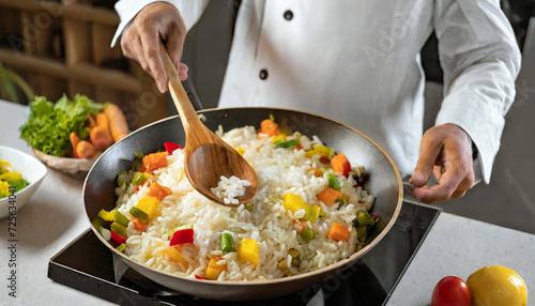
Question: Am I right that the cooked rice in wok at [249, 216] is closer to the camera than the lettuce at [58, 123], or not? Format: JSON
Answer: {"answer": true}

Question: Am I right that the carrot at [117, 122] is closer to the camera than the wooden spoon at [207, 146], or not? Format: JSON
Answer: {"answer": false}

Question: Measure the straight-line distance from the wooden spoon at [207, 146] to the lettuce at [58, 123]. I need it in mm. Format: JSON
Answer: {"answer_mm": 243}

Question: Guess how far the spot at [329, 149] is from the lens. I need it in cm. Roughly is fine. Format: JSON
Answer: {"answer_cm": 90}

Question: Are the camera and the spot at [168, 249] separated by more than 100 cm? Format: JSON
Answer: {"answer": false}

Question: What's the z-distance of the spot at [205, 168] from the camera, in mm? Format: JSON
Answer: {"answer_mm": 829}

